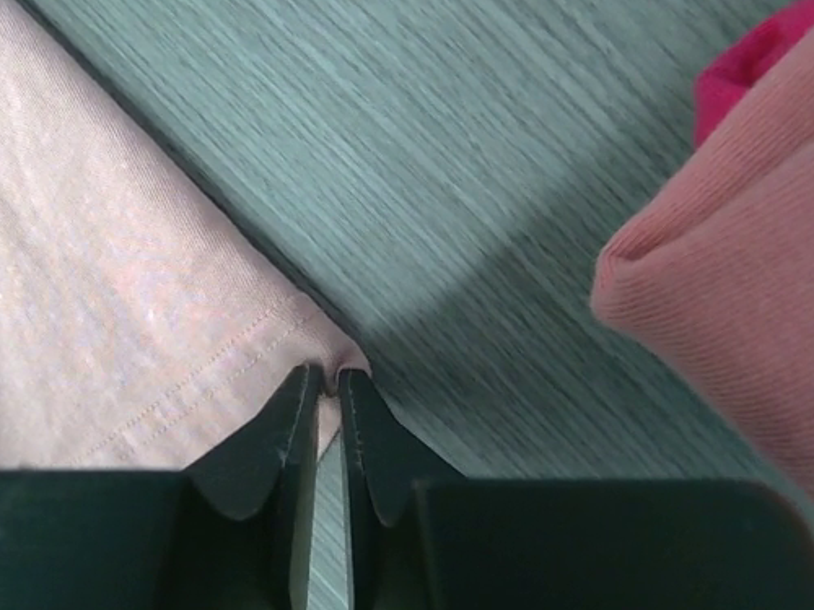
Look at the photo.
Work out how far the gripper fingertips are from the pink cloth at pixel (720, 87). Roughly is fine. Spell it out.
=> ten centimetres
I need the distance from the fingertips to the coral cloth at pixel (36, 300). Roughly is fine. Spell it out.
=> eight centimetres
